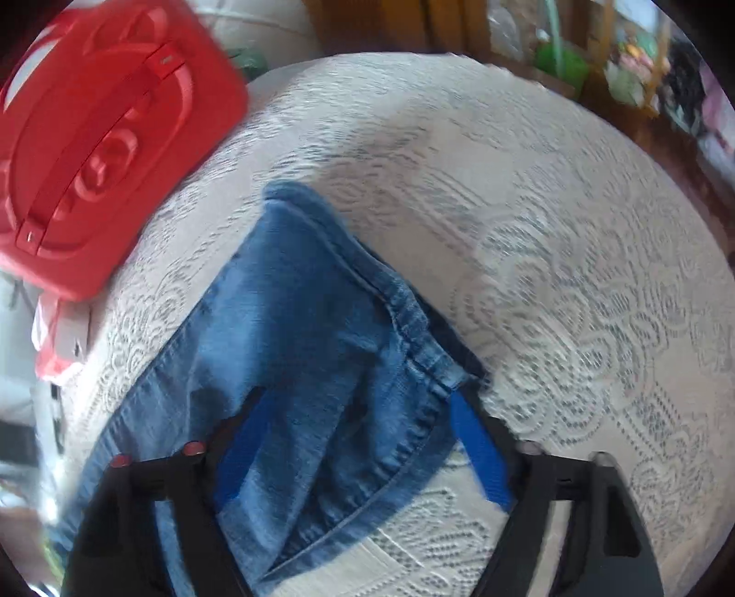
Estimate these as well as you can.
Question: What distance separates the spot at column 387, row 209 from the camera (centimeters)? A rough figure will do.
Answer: 16 cm

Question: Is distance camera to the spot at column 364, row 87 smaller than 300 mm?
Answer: yes

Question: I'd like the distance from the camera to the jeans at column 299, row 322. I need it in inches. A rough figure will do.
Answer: 5 in

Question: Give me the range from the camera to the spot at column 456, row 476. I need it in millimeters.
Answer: 107 mm

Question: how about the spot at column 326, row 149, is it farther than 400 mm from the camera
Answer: no

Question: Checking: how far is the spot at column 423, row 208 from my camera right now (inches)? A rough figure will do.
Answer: 6 in

